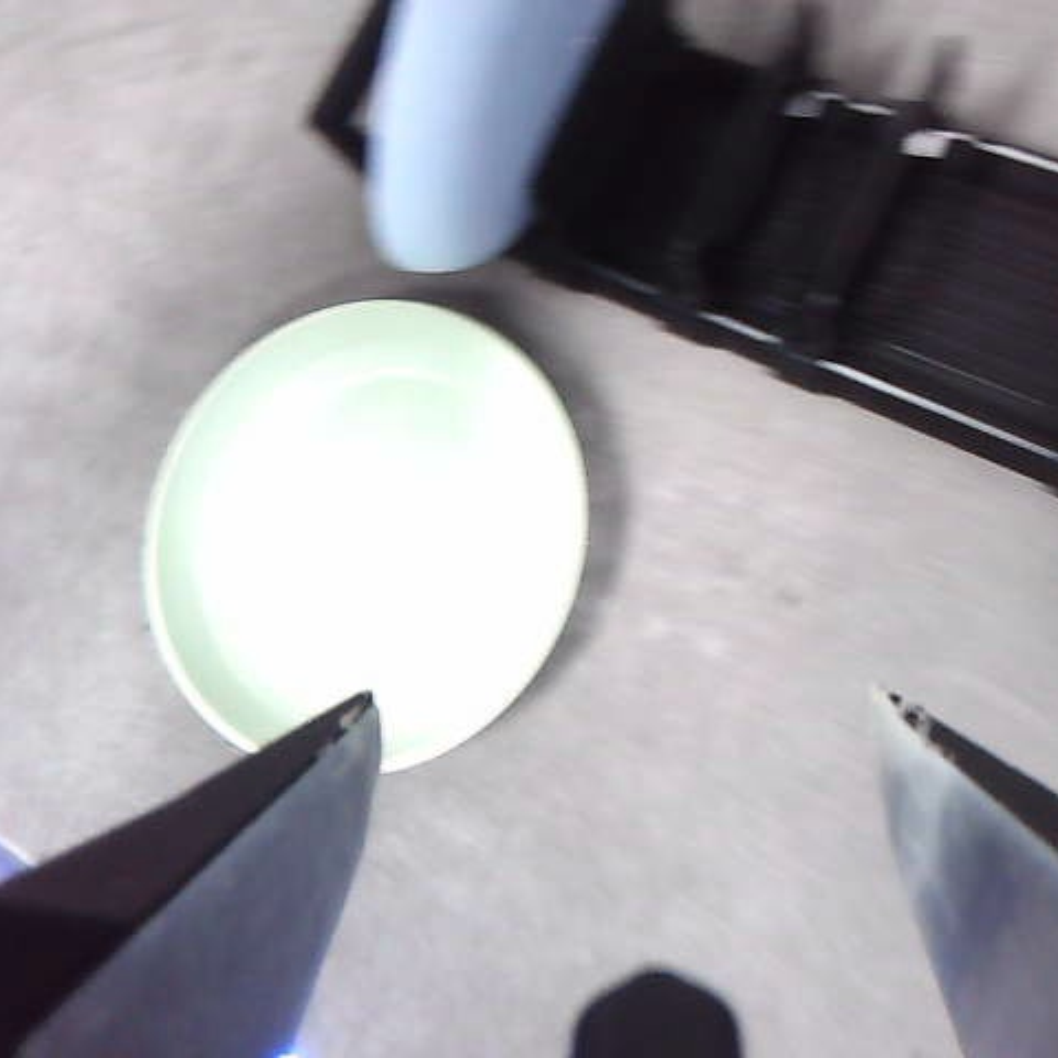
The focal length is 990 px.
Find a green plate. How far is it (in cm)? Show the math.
Location: (364, 532)
Edges: (151, 500), (583, 562)
Apparent size = √((583 - 151)² + (562 - 500)²) = 436 px
True size ≈ 19.7 cm
Depth = focal length × true size / apparent size = 990 × 19.7 / 436 = 44.7 cm
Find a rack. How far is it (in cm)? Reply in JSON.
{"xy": [979, 289], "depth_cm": 38.3}
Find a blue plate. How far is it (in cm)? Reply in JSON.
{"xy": [474, 122], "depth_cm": 28.6}
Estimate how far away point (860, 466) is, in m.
0.39
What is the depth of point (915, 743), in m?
0.12
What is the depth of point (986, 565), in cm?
37.0
